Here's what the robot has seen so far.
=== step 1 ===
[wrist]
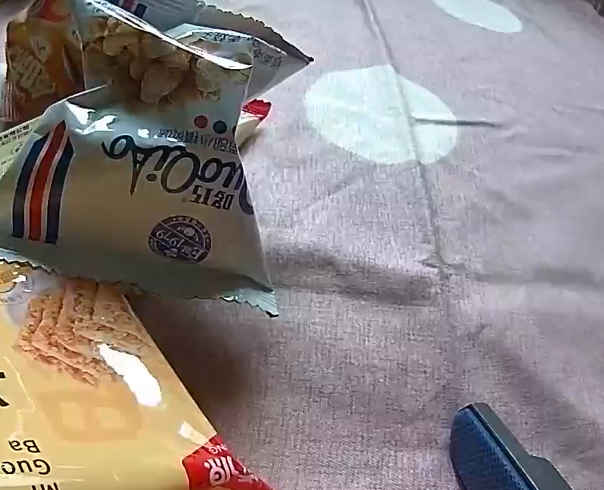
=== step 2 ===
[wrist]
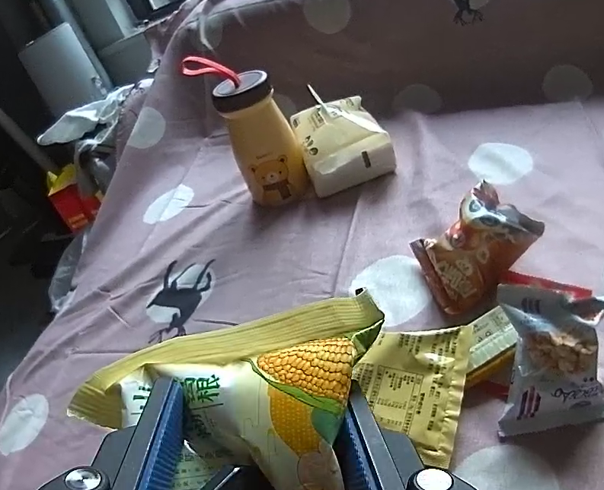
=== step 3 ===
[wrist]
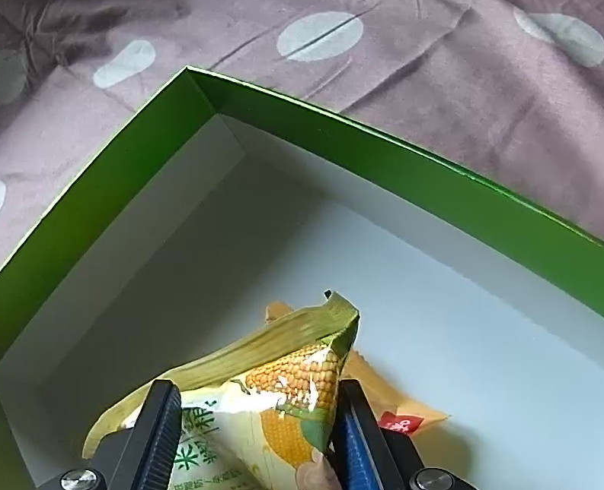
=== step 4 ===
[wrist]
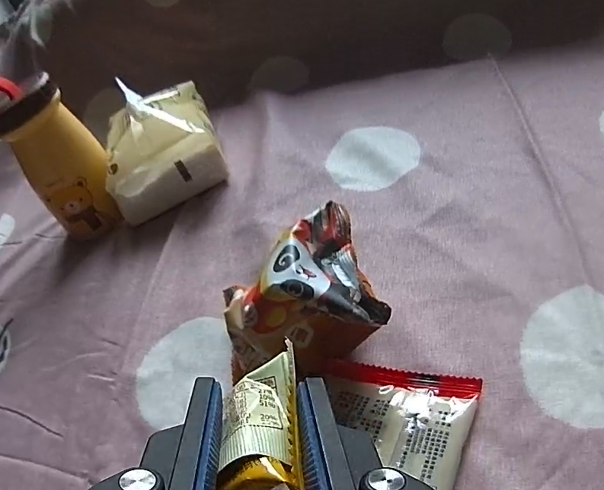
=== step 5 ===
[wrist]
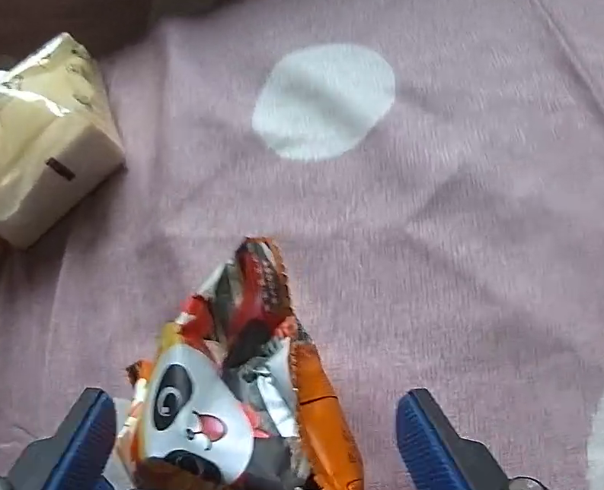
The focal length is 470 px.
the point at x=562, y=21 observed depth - 0.170 metres
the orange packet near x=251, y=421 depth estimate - 0.095 metres
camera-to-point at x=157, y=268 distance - 0.193 metres
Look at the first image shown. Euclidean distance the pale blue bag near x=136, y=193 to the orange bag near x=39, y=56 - 0.118 metres
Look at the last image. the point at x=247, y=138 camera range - 0.206 metres
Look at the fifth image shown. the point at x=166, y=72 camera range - 0.249 metres
